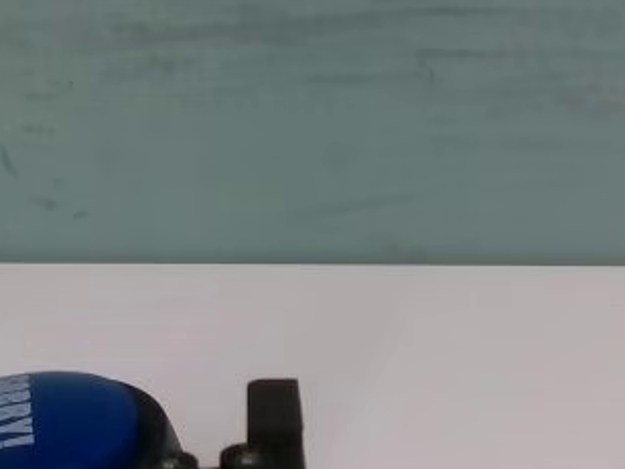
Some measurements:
how far is pixel 287,57 from the button at pixel 19,437 in real life
In millimeters, please.
229 mm.
Which object, the button at pixel 19,437 or pixel 191,313, has more distance to the camera?
Pixel 191,313.
What's the range from the camera to pixel 201,70, in millimeters?
497 mm.
I'd like the distance from the camera to pixel 3,338. In millimeters, please.
465 mm.
Please report the distance between the lens and pixel 189,80. In millimeters, please.
500 mm.
Find the distance between pixel 270,108 and the camera. In millimeters, please.
496 mm.
